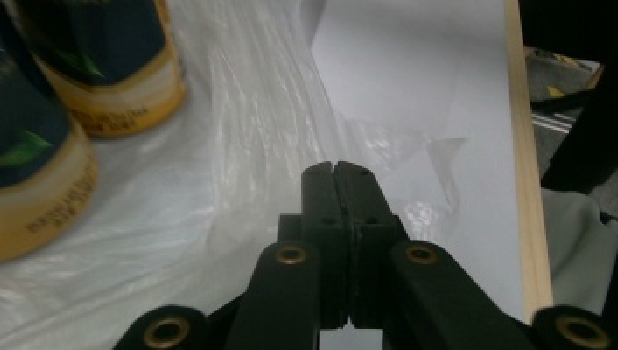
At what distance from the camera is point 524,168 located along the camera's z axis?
8.36 inches

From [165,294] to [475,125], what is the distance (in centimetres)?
16.8

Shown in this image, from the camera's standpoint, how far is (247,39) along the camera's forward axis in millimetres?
195

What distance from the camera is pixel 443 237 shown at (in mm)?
159

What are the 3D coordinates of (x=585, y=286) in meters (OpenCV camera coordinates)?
(0.181, 0.073, 0.254)

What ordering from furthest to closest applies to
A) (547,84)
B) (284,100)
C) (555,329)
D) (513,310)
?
(547,84) → (284,100) → (513,310) → (555,329)

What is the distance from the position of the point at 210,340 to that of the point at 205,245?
8.1cm

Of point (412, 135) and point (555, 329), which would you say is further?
point (412, 135)

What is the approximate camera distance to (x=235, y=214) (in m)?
0.141

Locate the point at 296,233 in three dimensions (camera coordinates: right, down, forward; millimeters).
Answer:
(-3, 13, 85)

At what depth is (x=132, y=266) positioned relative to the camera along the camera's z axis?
127 mm

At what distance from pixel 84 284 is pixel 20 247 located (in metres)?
0.022

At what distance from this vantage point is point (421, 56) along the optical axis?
0.741 feet

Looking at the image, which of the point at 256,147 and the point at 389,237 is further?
the point at 256,147

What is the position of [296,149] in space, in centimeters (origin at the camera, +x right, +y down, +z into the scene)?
(-0.6, -1.1, 16.8)

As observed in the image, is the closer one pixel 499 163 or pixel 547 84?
pixel 499 163

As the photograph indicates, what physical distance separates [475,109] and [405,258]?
16.3 centimetres

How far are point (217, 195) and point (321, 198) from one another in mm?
70

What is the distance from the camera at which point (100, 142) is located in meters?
0.151

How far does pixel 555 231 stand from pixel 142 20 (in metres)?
0.304

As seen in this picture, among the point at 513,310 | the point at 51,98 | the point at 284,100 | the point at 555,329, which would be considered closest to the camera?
the point at 555,329

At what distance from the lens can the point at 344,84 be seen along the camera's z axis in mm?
199

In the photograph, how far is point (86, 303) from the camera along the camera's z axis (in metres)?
0.117
